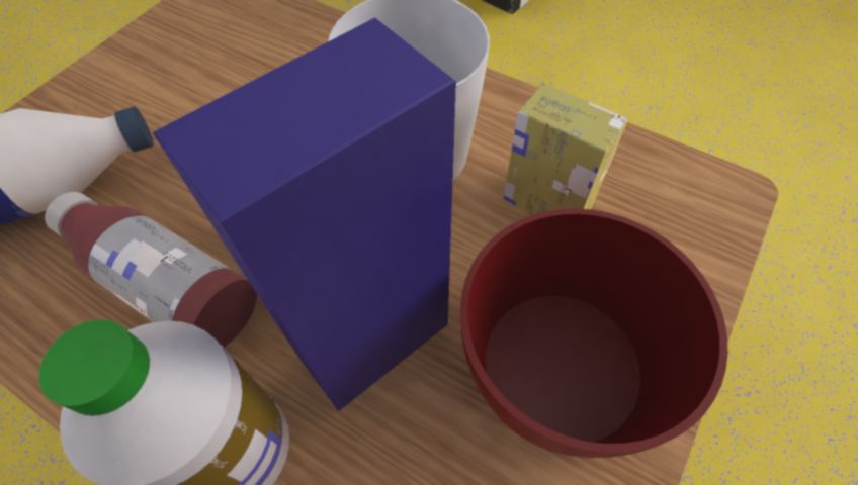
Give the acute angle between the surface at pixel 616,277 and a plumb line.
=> 13 degrees
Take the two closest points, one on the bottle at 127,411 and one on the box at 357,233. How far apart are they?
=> 25 millimeters
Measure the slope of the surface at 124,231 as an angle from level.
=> 12 degrees
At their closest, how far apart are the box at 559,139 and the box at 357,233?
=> 95 millimeters
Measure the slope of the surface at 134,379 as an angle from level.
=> 90 degrees
